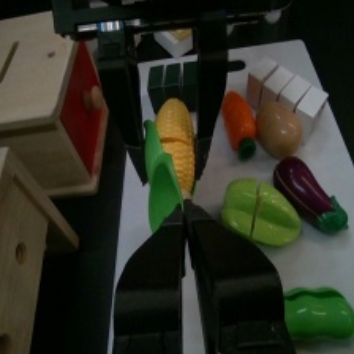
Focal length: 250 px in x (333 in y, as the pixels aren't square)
**Question:** How wide does the hand have to open to take the carrot at (239, 122) in inches? Roughly is fine. Don't use digits.
**Answer:** one inch

